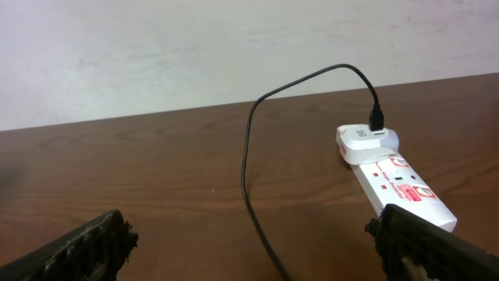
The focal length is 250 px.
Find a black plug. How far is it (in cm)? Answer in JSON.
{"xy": [376, 118], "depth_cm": 33.2}
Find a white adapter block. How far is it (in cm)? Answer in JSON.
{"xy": [392, 183], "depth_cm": 29.7}
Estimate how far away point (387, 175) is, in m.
0.310
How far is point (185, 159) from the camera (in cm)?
44.5
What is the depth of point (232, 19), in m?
0.522
